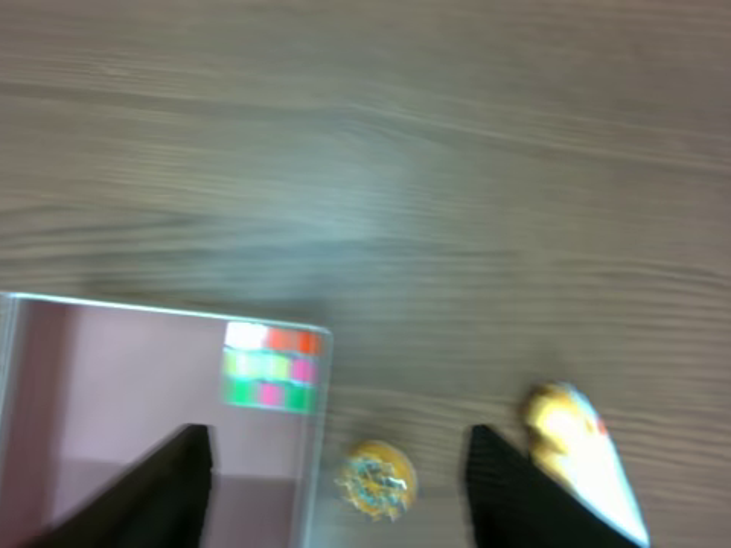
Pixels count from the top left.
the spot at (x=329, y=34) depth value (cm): 39.6
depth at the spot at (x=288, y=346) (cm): 32.8
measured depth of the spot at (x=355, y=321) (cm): 39.1
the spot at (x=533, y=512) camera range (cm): 6.5
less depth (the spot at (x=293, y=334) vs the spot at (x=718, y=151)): spot at (x=293, y=334)
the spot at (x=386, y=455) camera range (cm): 35.8
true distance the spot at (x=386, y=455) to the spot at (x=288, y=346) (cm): 11.0
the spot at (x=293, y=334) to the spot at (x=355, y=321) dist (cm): 7.4
